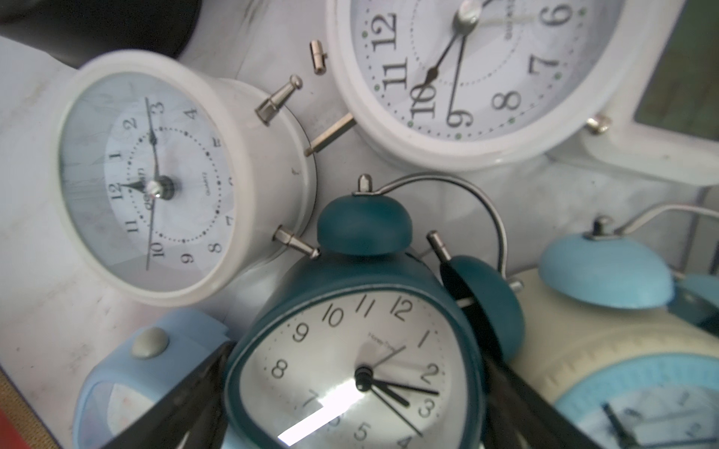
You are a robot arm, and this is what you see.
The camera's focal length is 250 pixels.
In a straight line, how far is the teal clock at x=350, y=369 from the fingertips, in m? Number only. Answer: 0.011
